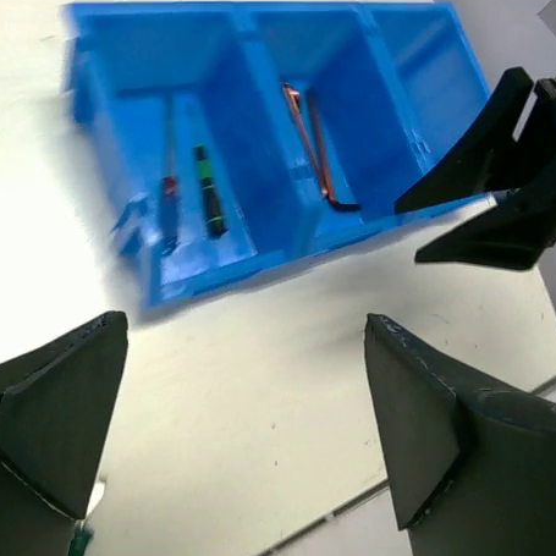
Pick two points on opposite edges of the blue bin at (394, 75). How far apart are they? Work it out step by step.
True size ≈ 24.4 cm
Edge pixels: (247, 2), (328, 251)
Size in the image = √((328 − 247)² + (251 − 2)²) = 262 px
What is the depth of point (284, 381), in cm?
48.8
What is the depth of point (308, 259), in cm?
53.4
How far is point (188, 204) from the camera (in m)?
0.484
